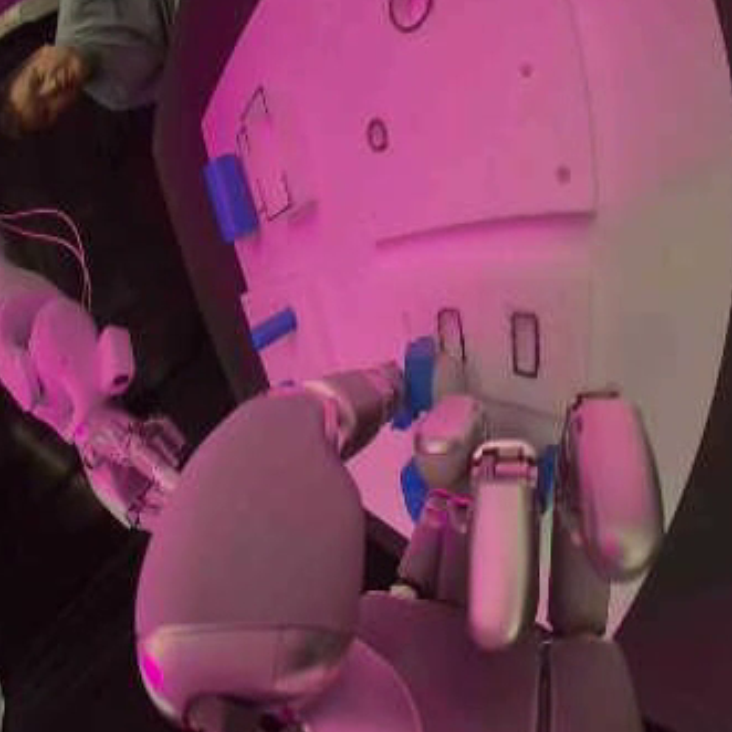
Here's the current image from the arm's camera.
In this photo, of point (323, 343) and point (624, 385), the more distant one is point (323, 343).
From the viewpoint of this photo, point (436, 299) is 14.1 cm away.
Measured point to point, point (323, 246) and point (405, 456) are 13.3 cm apart.
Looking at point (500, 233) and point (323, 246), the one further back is point (323, 246).
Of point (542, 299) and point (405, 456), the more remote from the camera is point (405, 456).
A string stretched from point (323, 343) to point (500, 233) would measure 14.9 cm.
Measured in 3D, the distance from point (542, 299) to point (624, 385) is 4.3 cm.
